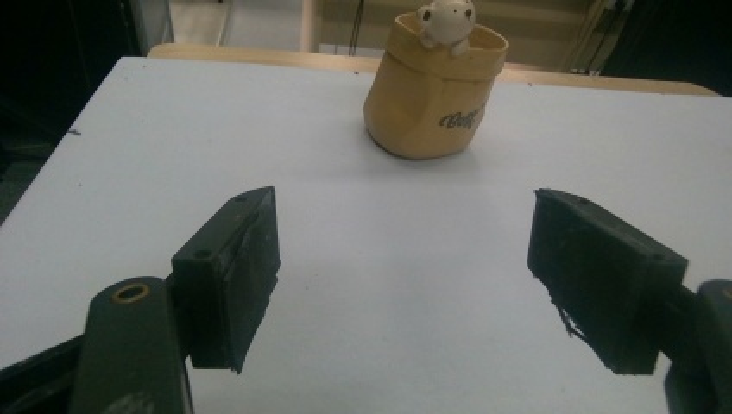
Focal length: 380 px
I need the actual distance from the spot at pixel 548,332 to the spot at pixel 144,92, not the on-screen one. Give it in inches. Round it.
12 inches
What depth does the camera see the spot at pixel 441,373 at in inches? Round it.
6 inches
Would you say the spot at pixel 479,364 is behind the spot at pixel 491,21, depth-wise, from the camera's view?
no
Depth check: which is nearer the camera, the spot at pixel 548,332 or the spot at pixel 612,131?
the spot at pixel 548,332
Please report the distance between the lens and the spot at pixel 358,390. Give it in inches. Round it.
5 inches
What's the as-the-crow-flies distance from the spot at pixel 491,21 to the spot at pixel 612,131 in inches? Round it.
48 inches
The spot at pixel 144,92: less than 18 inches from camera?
yes
